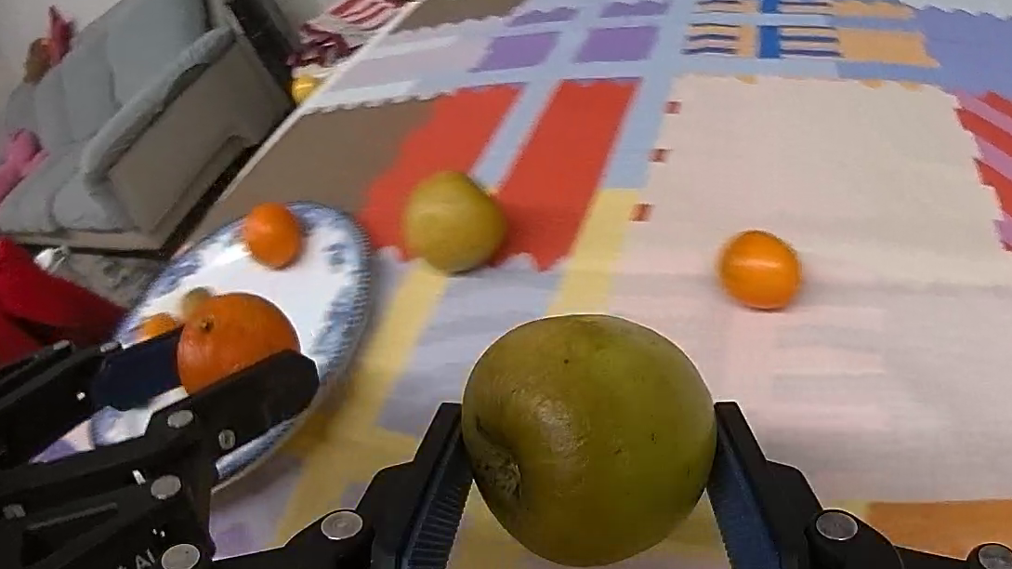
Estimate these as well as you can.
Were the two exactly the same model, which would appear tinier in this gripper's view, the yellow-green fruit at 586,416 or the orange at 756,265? The orange
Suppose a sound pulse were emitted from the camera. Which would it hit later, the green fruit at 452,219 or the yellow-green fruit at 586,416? The green fruit
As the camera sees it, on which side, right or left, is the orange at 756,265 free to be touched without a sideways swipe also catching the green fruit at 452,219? Right
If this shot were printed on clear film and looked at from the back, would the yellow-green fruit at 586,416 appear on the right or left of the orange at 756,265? Right
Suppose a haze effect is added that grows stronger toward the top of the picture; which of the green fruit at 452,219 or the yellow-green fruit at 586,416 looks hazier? The green fruit
